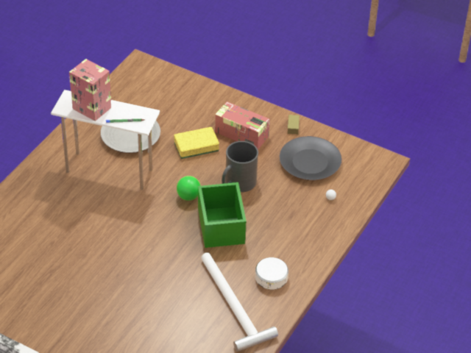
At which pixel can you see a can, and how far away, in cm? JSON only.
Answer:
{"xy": [271, 273], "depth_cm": 330.0}

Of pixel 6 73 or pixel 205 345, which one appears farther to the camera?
pixel 6 73

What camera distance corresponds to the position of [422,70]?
5.040 meters

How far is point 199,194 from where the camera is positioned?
3433 mm

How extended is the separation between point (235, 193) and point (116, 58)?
1.719m

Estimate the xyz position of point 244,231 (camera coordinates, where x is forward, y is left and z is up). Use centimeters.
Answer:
(338.0, -2.4, -14.3)

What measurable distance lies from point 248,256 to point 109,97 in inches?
21.93

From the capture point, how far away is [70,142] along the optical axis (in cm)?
367.4

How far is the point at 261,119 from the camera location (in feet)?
11.996

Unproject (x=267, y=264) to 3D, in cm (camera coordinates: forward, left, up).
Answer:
(332.2, -8.2, -22.6)

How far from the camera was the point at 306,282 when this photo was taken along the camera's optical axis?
3.329 m

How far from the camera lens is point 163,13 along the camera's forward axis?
525.3cm

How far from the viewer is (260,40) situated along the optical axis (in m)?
5.145

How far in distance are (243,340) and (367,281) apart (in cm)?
119.3

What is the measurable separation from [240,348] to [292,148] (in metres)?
0.727

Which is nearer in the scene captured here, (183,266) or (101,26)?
(183,266)

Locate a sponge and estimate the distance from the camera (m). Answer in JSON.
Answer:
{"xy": [196, 143], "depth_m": 3.638}

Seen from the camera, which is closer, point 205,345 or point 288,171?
point 205,345

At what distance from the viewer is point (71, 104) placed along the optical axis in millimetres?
3457
